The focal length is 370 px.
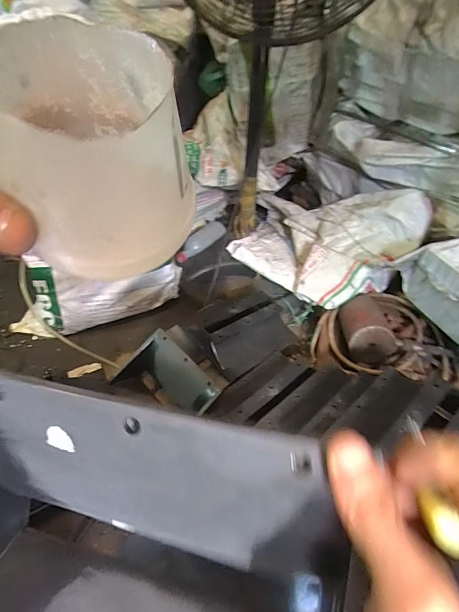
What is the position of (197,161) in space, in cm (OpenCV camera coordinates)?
(-11.0, -49.2, 125.2)

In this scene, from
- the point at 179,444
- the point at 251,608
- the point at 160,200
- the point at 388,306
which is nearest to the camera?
the point at 160,200

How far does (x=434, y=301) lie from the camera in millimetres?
901

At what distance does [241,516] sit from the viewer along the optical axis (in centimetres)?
18.3

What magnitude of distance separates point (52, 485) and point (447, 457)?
0.219 m

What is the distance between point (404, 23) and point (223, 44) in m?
0.634

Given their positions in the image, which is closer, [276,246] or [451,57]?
[451,57]

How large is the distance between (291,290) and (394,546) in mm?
985

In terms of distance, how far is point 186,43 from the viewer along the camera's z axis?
1309 millimetres

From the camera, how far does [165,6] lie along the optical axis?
1.309 metres

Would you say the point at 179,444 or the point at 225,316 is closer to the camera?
the point at 179,444

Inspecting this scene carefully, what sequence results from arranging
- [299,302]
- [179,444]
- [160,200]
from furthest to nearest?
[299,302], [179,444], [160,200]

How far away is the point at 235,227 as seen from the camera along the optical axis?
1233mm

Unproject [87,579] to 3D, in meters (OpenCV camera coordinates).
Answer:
(-0.094, 0.181, 0.244)

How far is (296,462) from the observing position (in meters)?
0.167

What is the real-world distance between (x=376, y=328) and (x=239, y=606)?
0.702 m

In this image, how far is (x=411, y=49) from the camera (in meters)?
0.917

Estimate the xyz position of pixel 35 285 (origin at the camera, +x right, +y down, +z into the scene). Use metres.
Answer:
(-0.500, -0.053, 0.948)

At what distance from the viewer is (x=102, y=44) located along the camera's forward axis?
150 mm

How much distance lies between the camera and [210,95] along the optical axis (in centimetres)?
151.9

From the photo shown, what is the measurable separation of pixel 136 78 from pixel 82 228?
74 millimetres

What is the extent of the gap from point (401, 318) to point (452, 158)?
452mm
